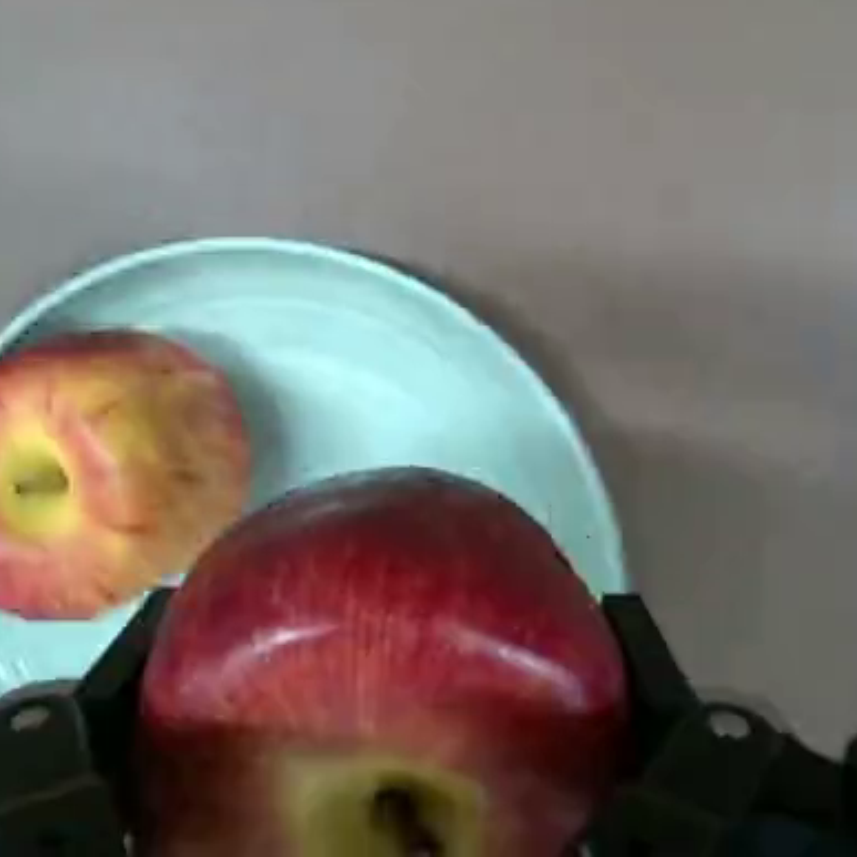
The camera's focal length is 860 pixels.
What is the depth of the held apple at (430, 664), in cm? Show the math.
Real size: about 6.4 cm
Opposite edges: (147, 664), (623, 664)
Size in pixels = 623 - 147 = 476 px
Distance from the camera = focal length * real size / size in pixels = 860 * 6.4 / 476 = 11.6 cm
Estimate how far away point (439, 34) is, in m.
0.24
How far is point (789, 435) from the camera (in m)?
0.24
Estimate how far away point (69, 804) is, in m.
0.08
